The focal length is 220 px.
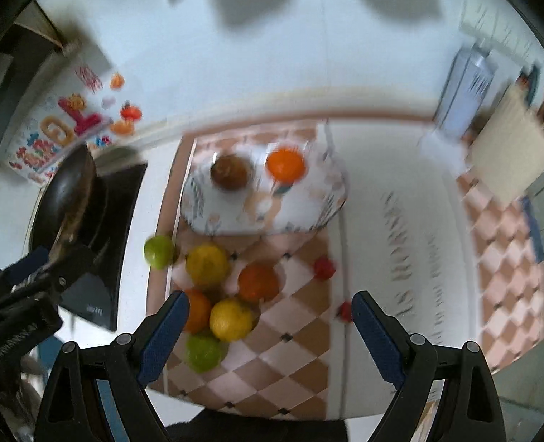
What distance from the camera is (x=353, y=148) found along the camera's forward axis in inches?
14.65

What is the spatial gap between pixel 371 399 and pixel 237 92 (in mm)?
586

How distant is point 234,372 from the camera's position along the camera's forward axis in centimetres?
26.6

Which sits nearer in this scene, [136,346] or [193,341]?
[136,346]

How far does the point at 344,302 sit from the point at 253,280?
0.405 ft

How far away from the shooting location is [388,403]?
20.2cm

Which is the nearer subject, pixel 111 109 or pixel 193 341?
pixel 193 341

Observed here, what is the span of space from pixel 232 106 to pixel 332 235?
0.332 m

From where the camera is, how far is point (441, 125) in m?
0.337

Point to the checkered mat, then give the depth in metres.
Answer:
(293, 351), 0.266 metres

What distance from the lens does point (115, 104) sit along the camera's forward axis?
14.36 inches

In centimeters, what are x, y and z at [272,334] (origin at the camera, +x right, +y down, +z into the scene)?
(0.1, 15.8, 28.1)

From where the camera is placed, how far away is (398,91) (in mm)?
352

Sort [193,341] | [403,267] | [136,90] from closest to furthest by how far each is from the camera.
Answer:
[193,341], [403,267], [136,90]

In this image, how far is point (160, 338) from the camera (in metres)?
0.073

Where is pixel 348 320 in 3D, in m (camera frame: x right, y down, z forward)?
(0.100, 0.127, 0.254)

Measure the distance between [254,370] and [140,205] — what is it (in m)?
0.401

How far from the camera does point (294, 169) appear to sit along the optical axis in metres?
0.321
